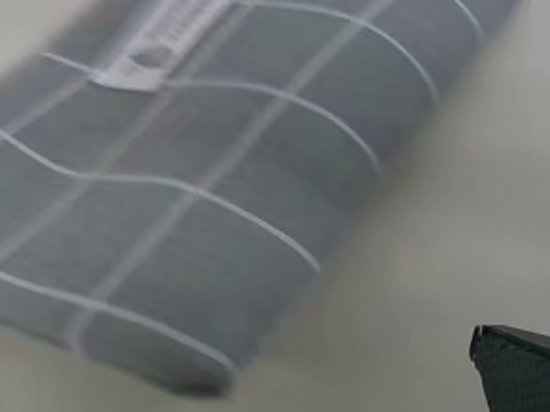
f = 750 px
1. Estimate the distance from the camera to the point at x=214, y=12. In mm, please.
250
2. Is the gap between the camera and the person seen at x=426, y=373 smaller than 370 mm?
Not in the image.
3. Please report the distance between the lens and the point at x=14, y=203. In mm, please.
189
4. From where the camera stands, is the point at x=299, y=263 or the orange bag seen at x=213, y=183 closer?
Orange bag not found.
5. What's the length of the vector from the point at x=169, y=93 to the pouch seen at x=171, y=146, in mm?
30
